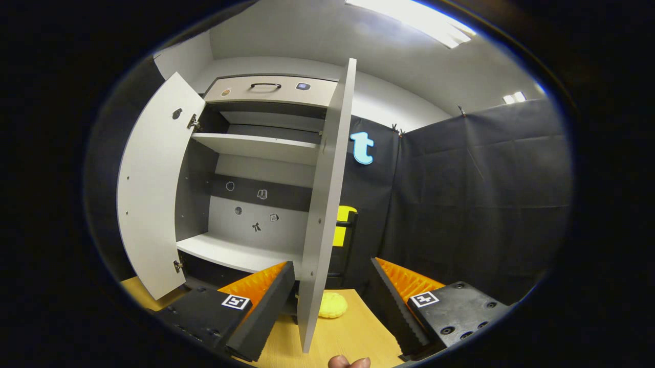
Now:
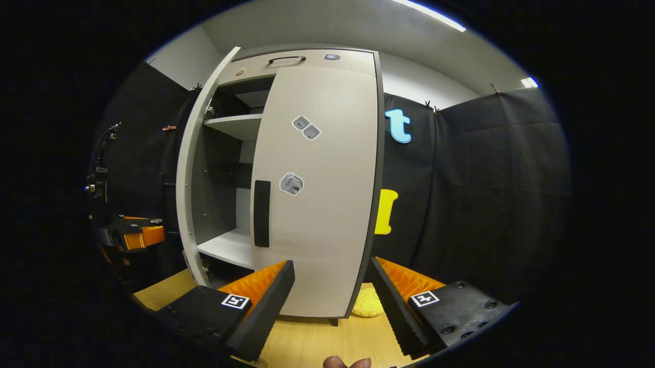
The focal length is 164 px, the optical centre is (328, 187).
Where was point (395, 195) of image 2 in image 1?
[353, 211]
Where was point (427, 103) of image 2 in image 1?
[393, 126]
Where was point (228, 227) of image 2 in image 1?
[200, 230]
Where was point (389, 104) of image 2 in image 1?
[356, 126]
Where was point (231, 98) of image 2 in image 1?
[215, 114]
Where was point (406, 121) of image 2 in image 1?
[370, 144]
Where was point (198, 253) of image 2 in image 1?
[178, 251]
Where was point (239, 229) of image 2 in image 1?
[211, 233]
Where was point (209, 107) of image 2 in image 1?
[196, 122]
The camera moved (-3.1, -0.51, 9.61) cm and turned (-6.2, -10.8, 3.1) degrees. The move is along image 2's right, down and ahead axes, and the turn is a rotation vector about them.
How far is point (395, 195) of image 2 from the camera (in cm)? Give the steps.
Match in image 1: (353, 211)
Lens distortion: small
With the camera's turn undone = (353, 211) rotated by (6.2, 10.8, -3.1) degrees = (386, 191)
Disparity in x = 386 - 395 = -9 px, too small to triangulate
Depth by eye ≈ 95.5 cm
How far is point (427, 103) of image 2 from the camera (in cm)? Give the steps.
Match in image 1: (393, 126)
Lens distortion: too large to triangulate
Depth by eye ≈ 96.6 cm
